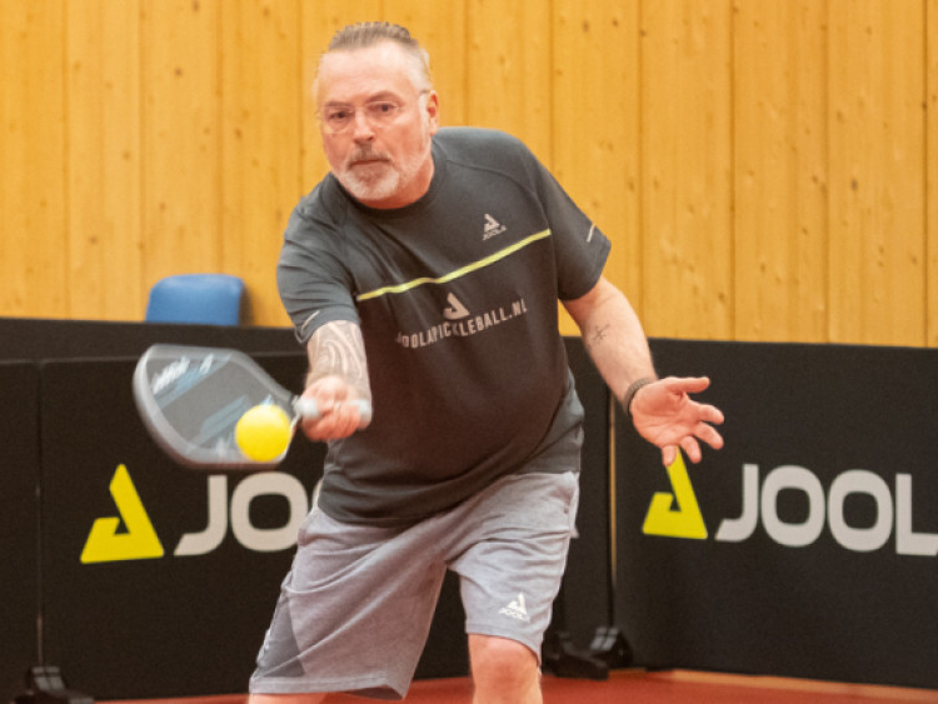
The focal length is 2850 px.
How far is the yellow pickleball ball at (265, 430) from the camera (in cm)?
496.5
